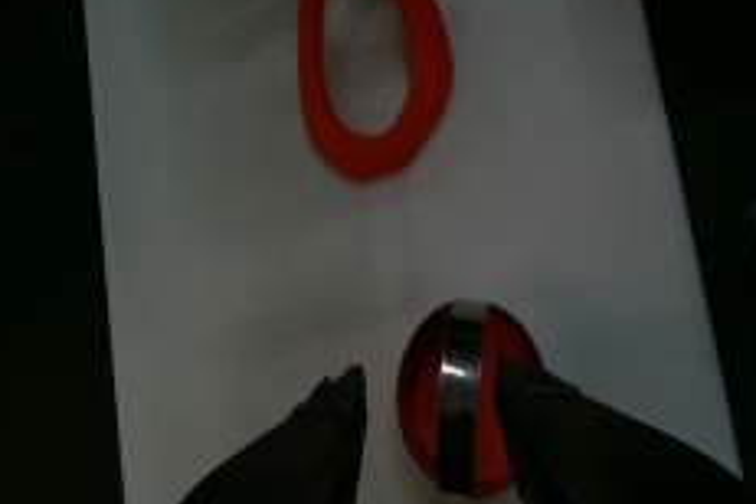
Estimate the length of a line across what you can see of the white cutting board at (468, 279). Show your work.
Actual span ≈ 27.7 cm
Opposite edges: (113, 308), (694, 261)
Span in the image = sqrt((694 - 113)^2 + (308 - 261)^2) = 583 px
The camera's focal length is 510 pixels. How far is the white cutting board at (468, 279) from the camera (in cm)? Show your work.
Depth = focal length * actual span / span in the image = 510 * 27.7 / 583 = 24.2 cm
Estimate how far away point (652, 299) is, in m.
0.212
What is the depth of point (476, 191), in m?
0.232
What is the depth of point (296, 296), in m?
0.245
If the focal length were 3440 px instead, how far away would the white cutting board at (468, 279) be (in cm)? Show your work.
Depth = focal length * actual span / span in the image = 3440 * 27.7 / 583 = 163.4 cm
